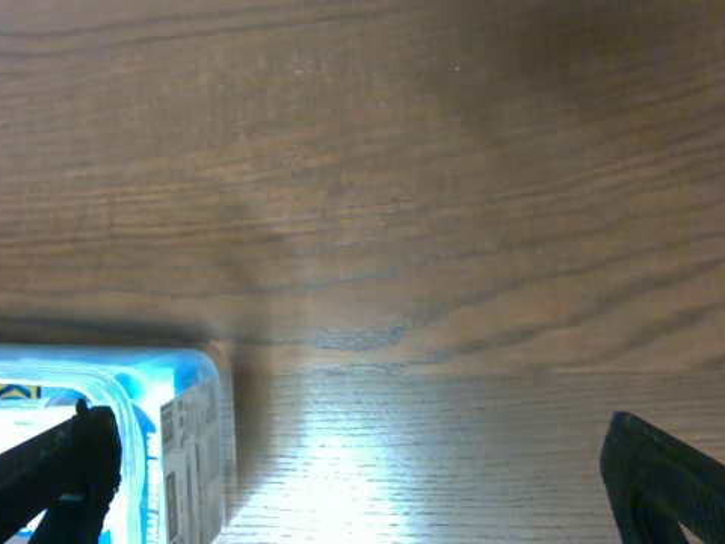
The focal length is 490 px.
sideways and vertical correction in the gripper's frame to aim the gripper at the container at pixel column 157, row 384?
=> 3.6 inches to the left / 2.6 inches down
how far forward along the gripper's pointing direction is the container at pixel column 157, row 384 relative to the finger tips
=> 4.2 inches
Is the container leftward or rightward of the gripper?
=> Left
